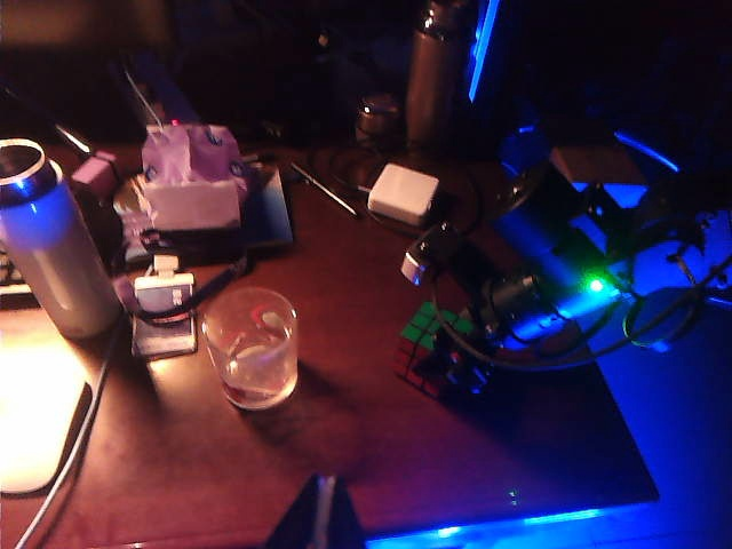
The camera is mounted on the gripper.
**Question:** Hand placement for shoving the cup toward the gripper: right or left side of it, from the camera's view?
**Answer:** left

**Question:** Which vertical line of a 3x3 composition grid lies closer to the cup: left or right?
**Answer:** left

